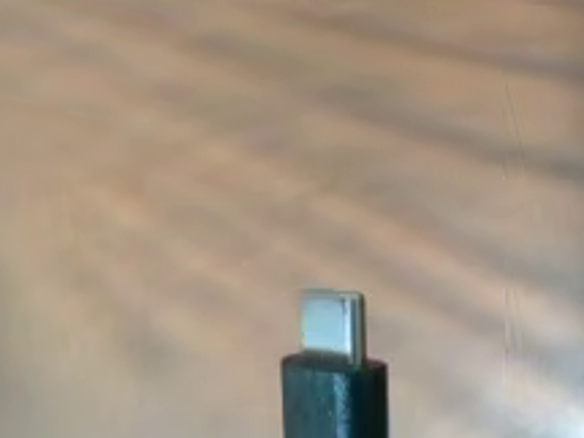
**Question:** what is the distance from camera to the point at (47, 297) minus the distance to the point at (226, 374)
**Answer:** 1.9 inches.

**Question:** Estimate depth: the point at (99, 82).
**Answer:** 7.3 inches.

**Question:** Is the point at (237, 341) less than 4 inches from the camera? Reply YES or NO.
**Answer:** NO.

